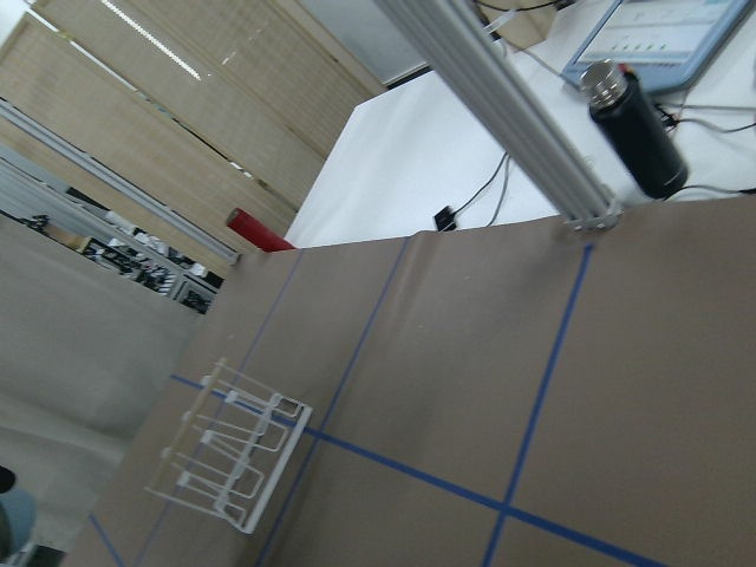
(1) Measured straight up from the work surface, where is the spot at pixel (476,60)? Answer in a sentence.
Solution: Measured up from the work surface, the spot at pixel (476,60) is at 29.7 centimetres.
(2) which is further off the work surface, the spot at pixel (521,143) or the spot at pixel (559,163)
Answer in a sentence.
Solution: Of the spot at pixel (521,143) and the spot at pixel (559,163), the spot at pixel (521,143) is higher.
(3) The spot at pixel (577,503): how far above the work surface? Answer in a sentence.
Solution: Measured up from the work surface, the spot at pixel (577,503) is at 0.0 centimetres.
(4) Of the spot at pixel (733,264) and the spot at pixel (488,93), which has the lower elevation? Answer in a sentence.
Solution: Of the spot at pixel (733,264) and the spot at pixel (488,93), the spot at pixel (733,264) is lower.
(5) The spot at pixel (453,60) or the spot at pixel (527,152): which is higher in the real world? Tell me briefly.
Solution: The one that's higher is the spot at pixel (453,60).
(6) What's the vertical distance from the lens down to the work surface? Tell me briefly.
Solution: The lens's height over the work surface is 55.3 centimetres.
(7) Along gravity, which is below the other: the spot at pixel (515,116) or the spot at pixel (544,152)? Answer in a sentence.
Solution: Of the spot at pixel (515,116) and the spot at pixel (544,152), the spot at pixel (544,152) is lower.
